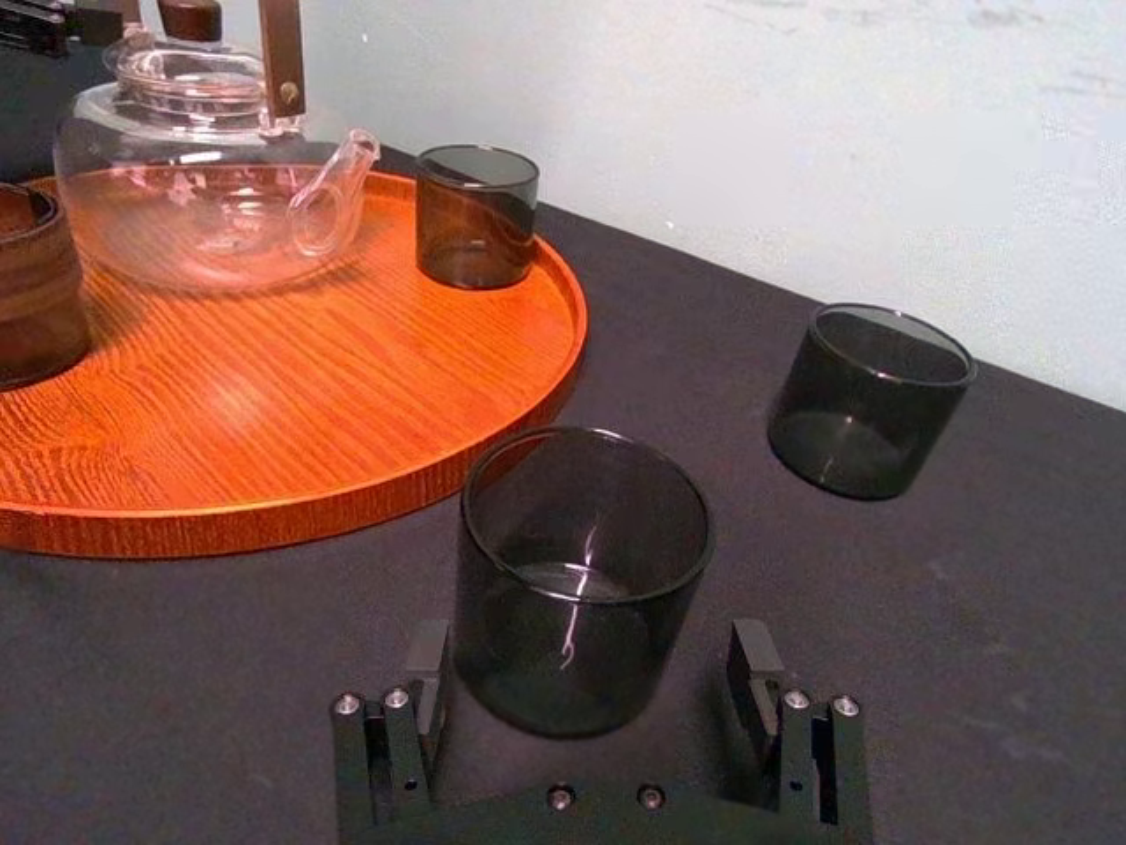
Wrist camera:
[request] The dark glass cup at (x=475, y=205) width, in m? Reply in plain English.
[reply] Approximately 0.062 m.
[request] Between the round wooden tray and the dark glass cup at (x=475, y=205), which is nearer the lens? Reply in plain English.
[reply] The round wooden tray is nearer the lens.
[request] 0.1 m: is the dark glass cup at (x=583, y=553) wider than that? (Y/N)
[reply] N
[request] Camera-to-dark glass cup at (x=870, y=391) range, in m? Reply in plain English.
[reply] The dark glass cup at (x=870, y=391) sits about 0.260 m away.
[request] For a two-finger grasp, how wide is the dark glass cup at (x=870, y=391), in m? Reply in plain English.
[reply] Roughly 0.061 m.
